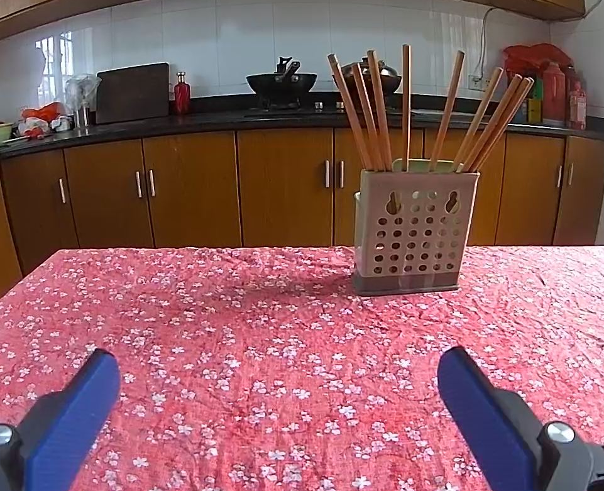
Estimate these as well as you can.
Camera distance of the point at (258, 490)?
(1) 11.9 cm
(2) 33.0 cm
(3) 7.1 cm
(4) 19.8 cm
4
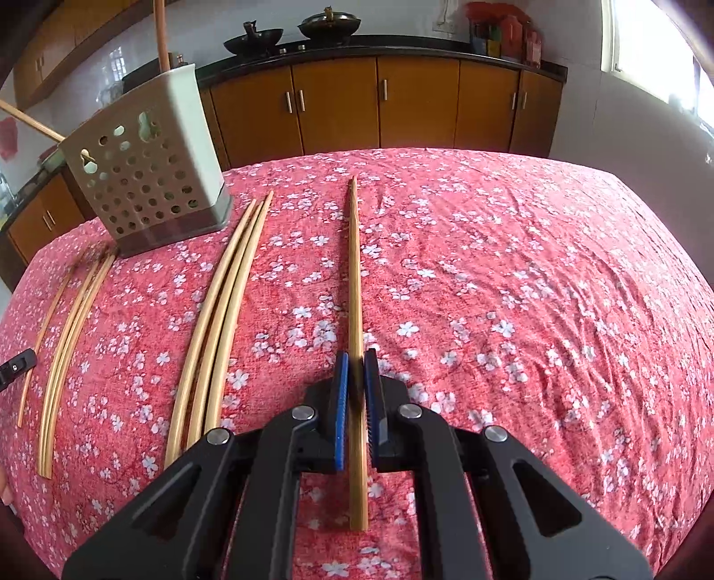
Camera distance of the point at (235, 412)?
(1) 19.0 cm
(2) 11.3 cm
2
